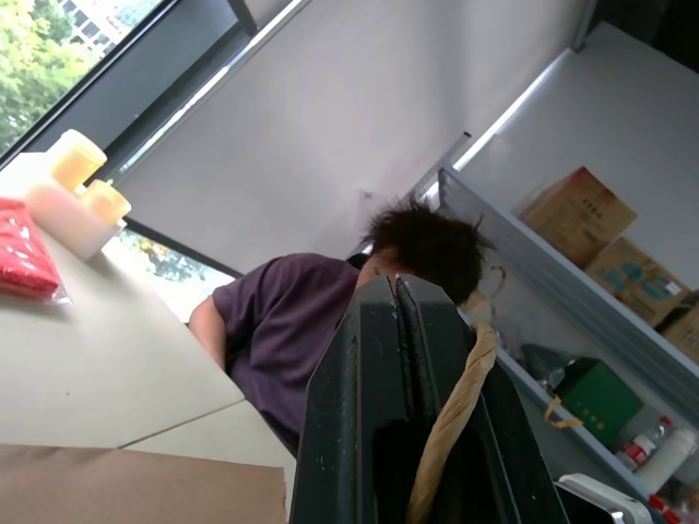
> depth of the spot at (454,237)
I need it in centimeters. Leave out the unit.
81.2
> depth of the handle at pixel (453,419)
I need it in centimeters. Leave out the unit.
5.7
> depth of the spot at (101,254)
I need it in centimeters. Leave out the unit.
63.2
